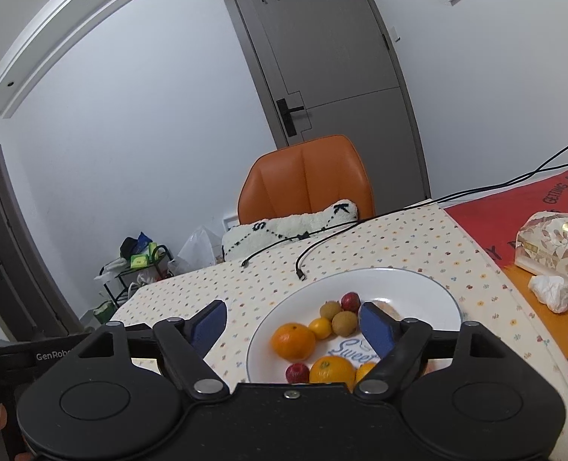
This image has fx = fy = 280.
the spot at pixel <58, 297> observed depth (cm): 198
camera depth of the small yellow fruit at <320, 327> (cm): 27
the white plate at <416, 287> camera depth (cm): 27
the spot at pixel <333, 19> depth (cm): 132
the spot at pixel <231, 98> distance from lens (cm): 155
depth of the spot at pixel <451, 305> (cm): 22
